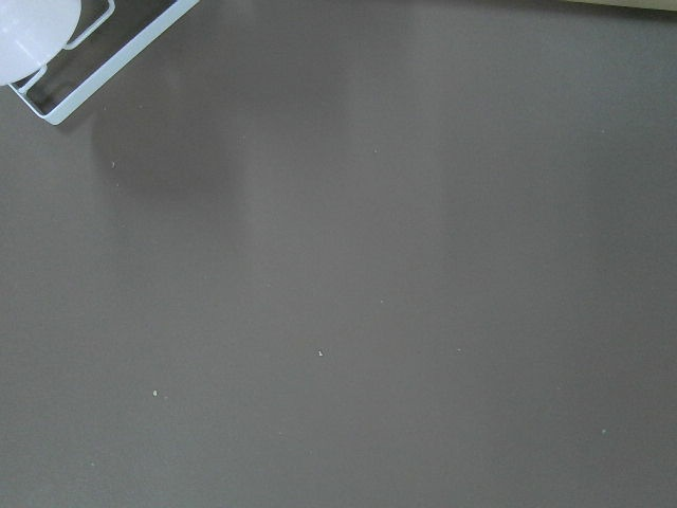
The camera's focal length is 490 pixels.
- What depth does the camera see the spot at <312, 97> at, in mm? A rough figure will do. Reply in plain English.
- Close to 335 millimeters.
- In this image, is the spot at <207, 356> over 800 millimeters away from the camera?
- No
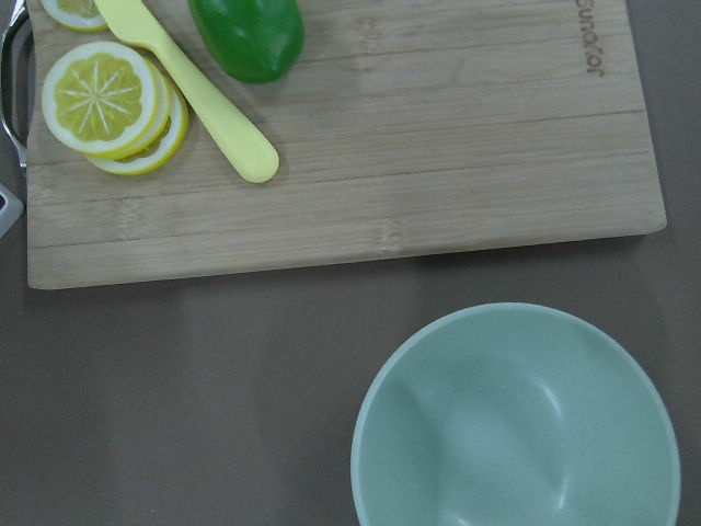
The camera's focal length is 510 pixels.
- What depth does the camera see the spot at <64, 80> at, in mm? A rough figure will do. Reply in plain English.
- Close to 253 millimeters.
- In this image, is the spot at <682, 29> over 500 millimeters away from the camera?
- No
